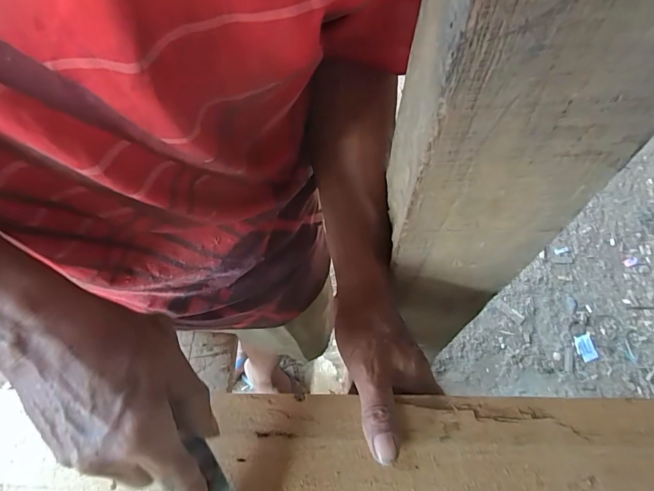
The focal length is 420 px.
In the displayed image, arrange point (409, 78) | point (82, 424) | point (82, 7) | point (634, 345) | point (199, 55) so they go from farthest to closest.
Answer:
1. point (634, 345)
2. point (409, 78)
3. point (82, 424)
4. point (199, 55)
5. point (82, 7)

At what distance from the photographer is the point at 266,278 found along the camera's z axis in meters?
0.43

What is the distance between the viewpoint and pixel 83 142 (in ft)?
0.68

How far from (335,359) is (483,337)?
436 millimetres

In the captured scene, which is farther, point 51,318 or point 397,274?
point 397,274

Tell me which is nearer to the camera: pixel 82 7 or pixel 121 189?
pixel 82 7

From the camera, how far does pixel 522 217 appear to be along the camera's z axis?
0.28 meters

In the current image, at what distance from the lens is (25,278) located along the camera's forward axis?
0.722 feet

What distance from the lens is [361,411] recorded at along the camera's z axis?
1.059 feet

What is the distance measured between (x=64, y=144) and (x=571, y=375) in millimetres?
1350

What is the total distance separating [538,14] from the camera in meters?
0.15

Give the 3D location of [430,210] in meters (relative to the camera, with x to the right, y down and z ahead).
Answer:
(0.067, -0.023, 0.269)

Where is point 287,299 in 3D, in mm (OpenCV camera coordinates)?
(-48, 65, 504)

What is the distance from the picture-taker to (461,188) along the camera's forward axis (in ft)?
0.82

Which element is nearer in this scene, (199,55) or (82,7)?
(82,7)

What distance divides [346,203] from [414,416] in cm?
17.8

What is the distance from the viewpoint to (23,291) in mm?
218

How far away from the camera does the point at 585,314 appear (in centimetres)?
123.1

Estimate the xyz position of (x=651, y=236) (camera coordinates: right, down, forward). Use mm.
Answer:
(1029, -30, 1322)

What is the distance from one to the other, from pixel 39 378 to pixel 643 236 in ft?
5.26

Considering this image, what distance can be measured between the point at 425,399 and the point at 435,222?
0.483ft

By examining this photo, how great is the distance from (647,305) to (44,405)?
1508mm

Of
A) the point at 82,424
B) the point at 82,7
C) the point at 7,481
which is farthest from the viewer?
the point at 7,481
